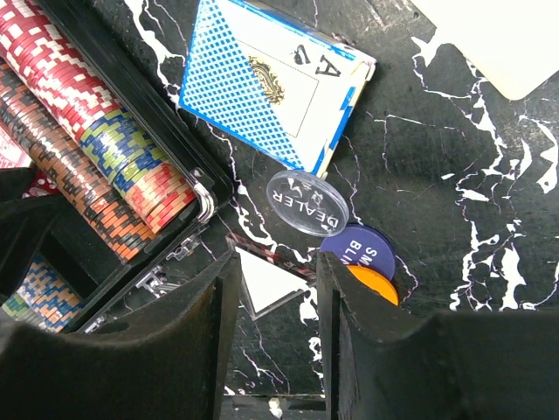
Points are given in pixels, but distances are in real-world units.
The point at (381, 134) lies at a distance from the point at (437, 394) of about 175 millimetres.
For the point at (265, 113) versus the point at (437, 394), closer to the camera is the point at (437, 394).
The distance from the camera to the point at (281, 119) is 193 millimetres.
